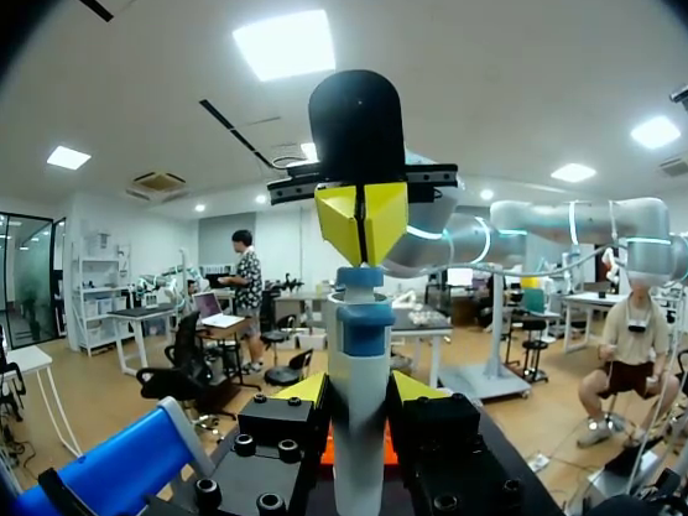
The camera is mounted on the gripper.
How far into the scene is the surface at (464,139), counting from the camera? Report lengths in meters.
2.62 m
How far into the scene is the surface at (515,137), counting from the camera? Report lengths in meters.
2.34 m
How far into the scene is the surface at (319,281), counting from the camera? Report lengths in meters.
5.25 m
